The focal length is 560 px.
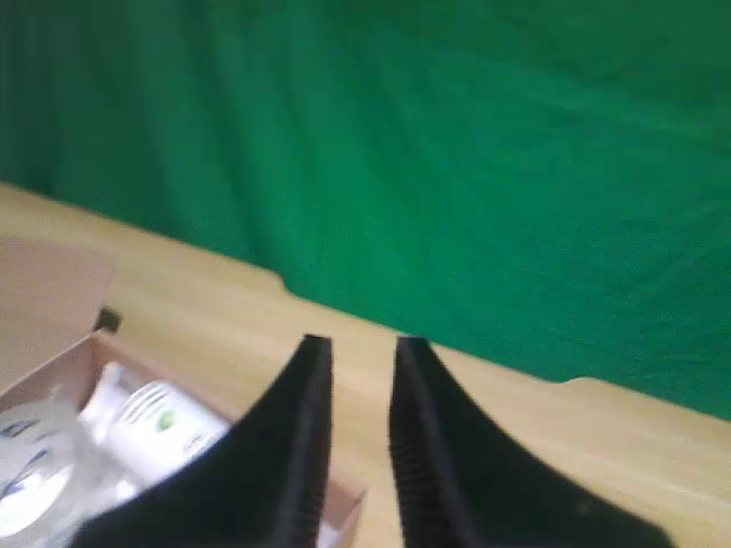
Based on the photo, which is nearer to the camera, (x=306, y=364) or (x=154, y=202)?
(x=306, y=364)

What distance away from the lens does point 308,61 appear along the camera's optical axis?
77.4cm

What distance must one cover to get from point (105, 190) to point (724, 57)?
0.85 metres

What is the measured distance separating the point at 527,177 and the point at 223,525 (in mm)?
792

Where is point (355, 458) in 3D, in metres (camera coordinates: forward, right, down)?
(0.496, -0.007, 0.181)

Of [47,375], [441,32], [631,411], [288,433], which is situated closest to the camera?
[288,433]

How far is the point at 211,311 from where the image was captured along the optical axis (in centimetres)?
62.9

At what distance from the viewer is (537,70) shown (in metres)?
0.72

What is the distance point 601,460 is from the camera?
1.718 ft

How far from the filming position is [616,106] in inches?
28.17

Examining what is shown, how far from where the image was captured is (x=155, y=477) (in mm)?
383

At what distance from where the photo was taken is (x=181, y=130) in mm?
819

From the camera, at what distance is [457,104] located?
2.547 ft

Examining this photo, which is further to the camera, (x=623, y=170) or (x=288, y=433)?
(x=623, y=170)

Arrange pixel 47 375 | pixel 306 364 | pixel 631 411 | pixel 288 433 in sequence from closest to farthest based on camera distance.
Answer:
pixel 288 433 < pixel 306 364 < pixel 47 375 < pixel 631 411

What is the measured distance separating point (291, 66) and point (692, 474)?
663 mm

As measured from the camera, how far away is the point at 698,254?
0.77m

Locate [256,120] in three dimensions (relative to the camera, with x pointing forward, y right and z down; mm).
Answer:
(796, -151, -188)

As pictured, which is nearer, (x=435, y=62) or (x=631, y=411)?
(x=631, y=411)

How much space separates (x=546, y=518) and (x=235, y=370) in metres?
0.53

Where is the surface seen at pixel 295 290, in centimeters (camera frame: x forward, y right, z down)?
(77.2, -9.3, 5.2)

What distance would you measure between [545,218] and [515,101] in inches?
6.96
